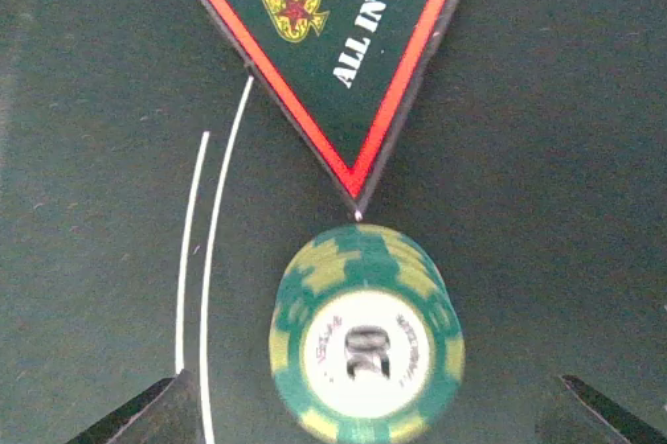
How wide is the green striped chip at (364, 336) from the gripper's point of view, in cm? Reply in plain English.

The true width of the green striped chip at (364, 336) is 4 cm.

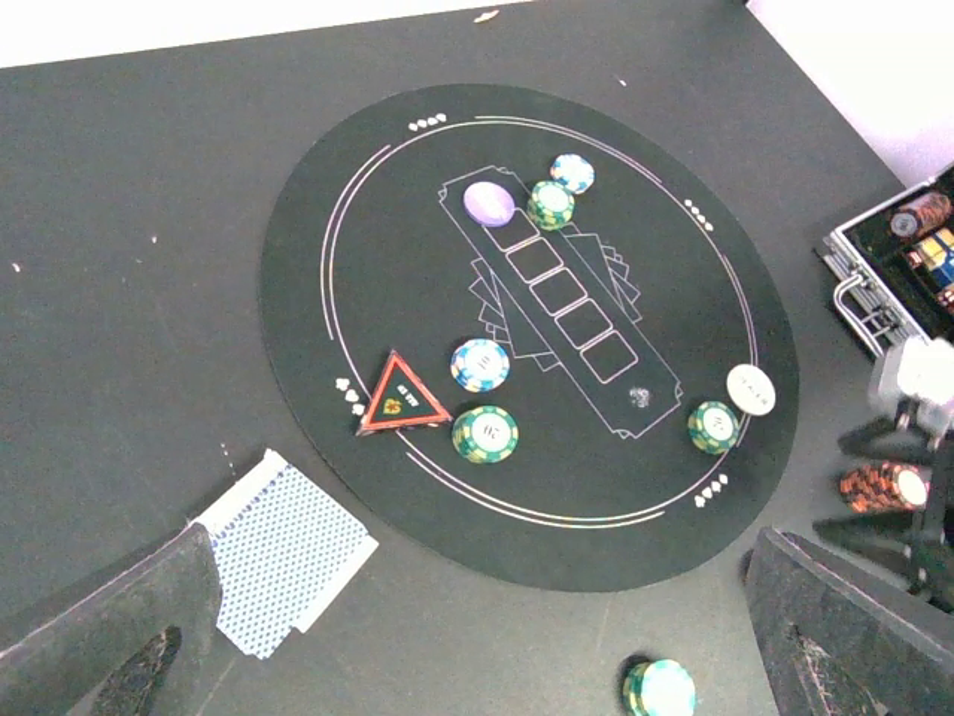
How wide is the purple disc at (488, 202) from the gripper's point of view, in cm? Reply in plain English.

The true width of the purple disc at (488, 202) is 5 cm.

